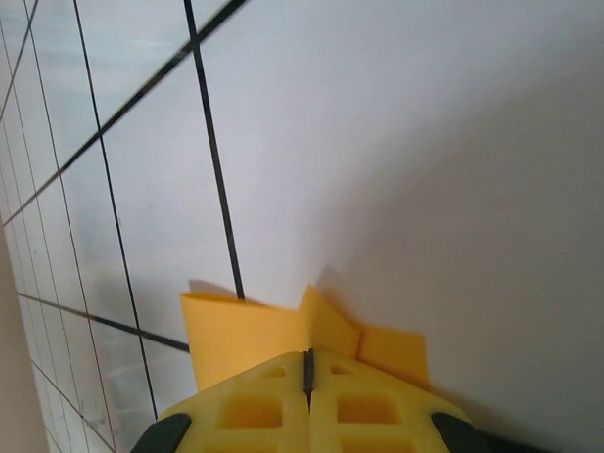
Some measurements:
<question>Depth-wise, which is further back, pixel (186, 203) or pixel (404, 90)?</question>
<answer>That's pixel (186, 203).</answer>
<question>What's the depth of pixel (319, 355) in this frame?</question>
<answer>I'd say 85 mm.</answer>
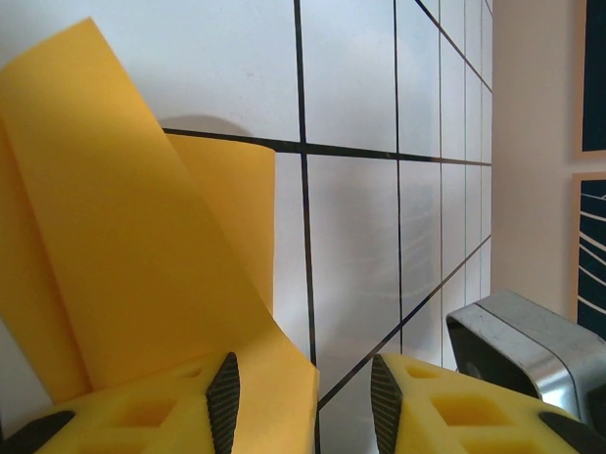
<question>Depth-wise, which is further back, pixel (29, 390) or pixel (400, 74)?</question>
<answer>That's pixel (400, 74).</answer>
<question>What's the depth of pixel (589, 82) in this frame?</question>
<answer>I'd say 551 mm.</answer>
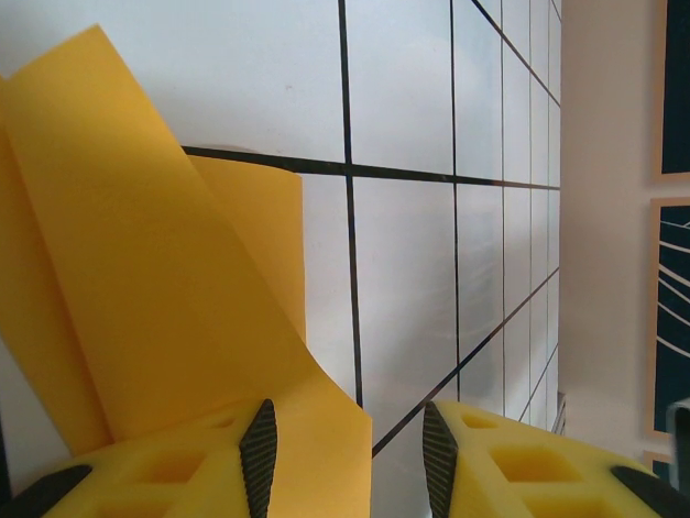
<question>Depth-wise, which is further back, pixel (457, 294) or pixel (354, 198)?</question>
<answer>That's pixel (457, 294).</answer>
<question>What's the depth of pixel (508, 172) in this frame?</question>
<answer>I'd say 317 mm.</answer>
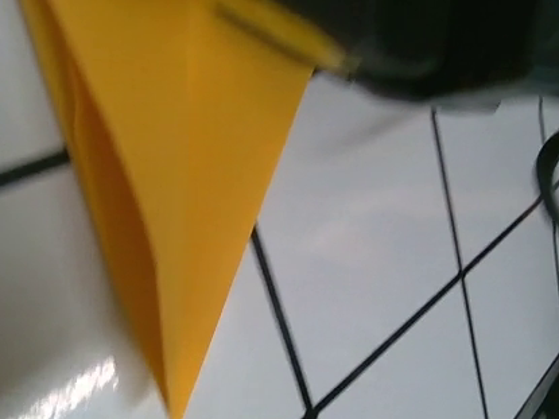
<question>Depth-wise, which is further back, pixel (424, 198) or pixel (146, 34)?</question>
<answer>That's pixel (424, 198).</answer>
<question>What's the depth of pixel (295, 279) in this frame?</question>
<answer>I'd say 162 mm.</answer>
